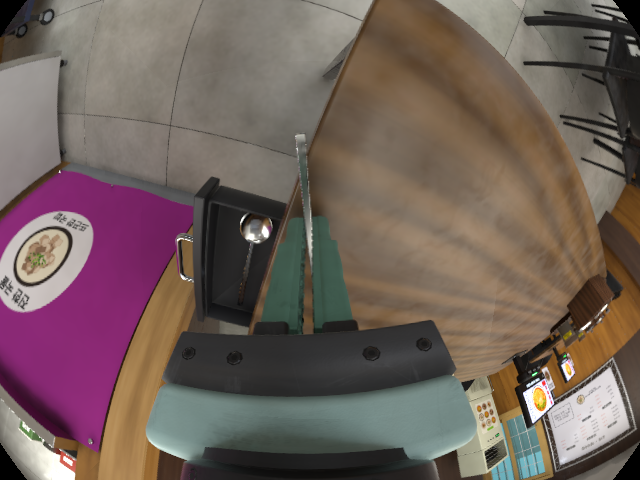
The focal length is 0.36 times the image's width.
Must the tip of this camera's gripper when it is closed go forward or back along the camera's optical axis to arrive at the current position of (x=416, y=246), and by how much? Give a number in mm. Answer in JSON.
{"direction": "forward", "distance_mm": 32}

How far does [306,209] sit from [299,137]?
0.050 metres

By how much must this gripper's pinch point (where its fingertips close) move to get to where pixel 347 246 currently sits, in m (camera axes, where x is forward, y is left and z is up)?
(0.028, -0.032, -0.015)

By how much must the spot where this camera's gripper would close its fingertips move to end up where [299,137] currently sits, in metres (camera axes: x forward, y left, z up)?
(-0.043, 0.004, 0.051)

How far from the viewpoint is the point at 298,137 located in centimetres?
12.5

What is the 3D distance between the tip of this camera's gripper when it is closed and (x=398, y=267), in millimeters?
105

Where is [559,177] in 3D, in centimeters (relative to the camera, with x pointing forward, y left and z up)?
(14.8, -27.1, 7.1)

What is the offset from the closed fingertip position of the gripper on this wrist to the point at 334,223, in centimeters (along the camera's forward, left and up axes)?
(1.3, -2.0, 0.4)

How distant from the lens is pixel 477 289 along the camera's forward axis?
0.837ft

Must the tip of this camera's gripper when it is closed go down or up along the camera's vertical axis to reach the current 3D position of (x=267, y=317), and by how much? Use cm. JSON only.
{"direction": "down", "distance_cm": 3.8}

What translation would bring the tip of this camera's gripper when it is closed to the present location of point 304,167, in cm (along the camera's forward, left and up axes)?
(-3.1, 0.1, 3.6)

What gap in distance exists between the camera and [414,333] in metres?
0.058

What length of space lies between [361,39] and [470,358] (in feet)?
2.266

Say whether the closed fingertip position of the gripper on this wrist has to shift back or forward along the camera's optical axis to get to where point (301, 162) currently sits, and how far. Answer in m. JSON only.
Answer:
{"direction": "back", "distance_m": 0.033}

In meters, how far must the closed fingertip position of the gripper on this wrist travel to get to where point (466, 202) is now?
0.139

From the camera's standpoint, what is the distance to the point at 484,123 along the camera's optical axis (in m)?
0.126

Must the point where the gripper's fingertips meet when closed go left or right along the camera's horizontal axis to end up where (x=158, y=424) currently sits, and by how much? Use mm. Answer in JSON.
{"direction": "left", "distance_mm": 31}

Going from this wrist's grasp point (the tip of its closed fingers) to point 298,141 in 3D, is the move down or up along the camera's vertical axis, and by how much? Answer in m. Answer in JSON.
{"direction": "up", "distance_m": 0.049}

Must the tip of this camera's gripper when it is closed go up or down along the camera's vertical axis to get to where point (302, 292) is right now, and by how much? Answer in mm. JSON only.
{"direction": "down", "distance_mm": 34}
